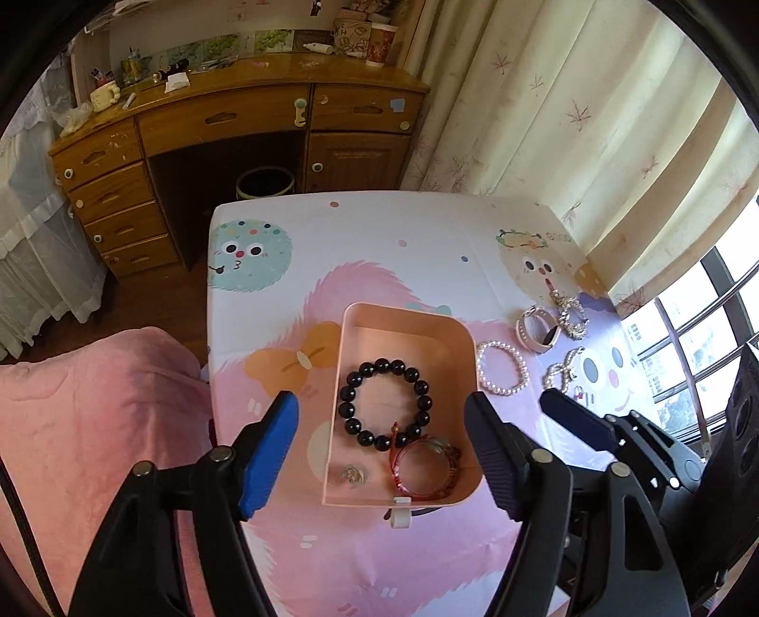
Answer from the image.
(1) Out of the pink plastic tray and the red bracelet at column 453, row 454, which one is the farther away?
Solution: The pink plastic tray is more distant.
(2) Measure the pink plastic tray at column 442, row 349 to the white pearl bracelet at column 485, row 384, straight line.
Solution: I'd say 2.5 in.
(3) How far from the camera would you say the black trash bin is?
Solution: The black trash bin sits about 40.8 in away.
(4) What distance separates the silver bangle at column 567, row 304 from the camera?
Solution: The depth is 15.1 in.
